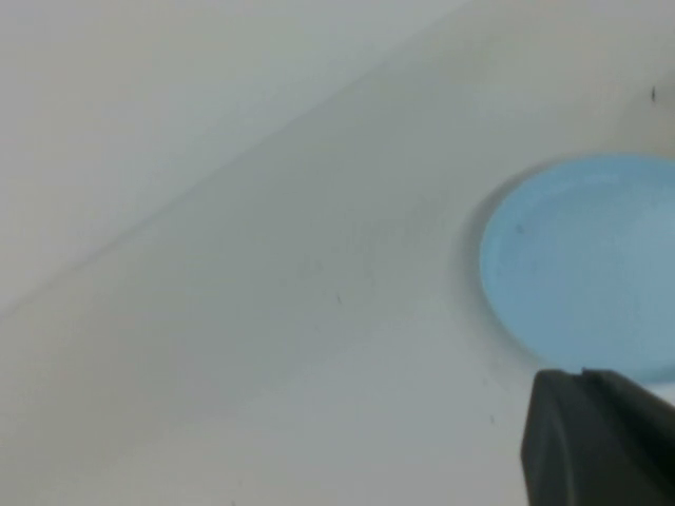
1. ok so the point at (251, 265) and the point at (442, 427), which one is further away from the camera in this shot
the point at (251, 265)
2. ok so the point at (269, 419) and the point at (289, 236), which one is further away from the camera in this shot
the point at (289, 236)
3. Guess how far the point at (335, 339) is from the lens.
489 mm
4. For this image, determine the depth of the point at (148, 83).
499 mm
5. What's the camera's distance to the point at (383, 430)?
443 mm
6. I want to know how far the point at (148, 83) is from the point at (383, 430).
316 mm
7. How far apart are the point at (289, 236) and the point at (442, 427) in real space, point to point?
210 mm
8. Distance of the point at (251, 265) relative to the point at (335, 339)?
108 mm
